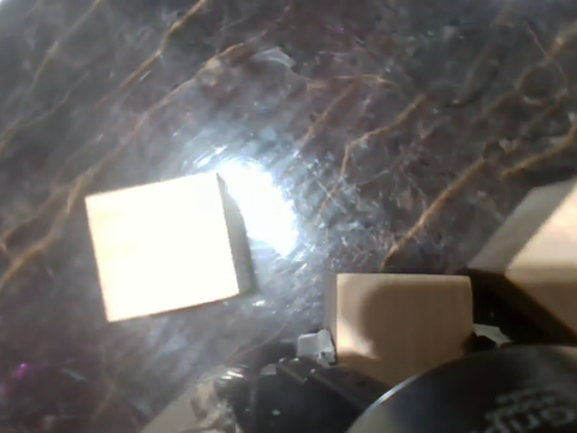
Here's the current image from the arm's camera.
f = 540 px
distance camera the point at (257, 340)
Measure in inches.
9.9 inches.

distance camera the point at (89, 89)
Measure in inches.
10.2 inches.

distance camera the point at (237, 243)
Measure in inches.
9.1 inches.

distance camera the point at (444, 87)
Measure in inches.
10.1 inches.

